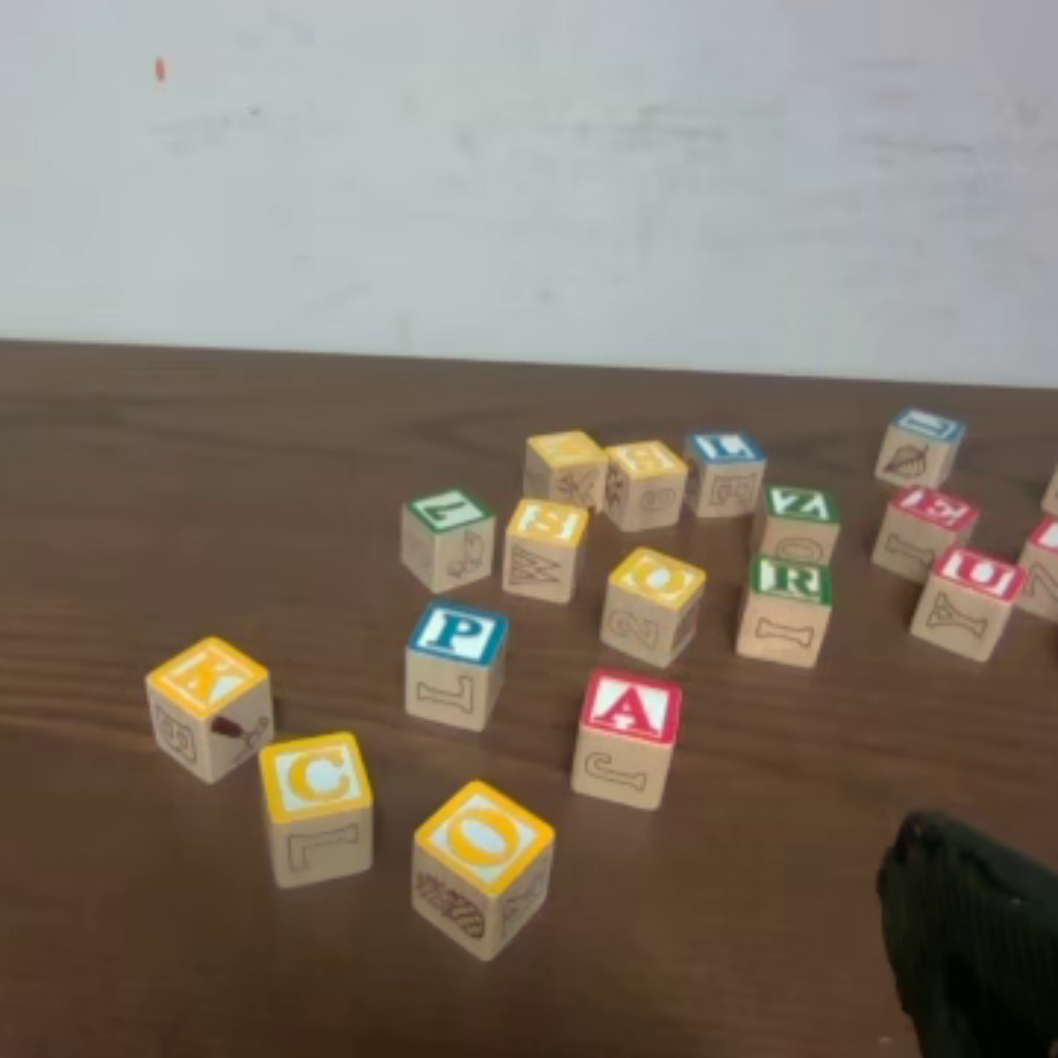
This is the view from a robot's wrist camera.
Say the pale block located at 321,797 is blown rightward. Does it drift toward the middle or the edge of the image?
=> the middle
Reading the photo left to right like a line of English text, do you come to the yellow block located at 210,674 after or before the photo's centre?
=> before
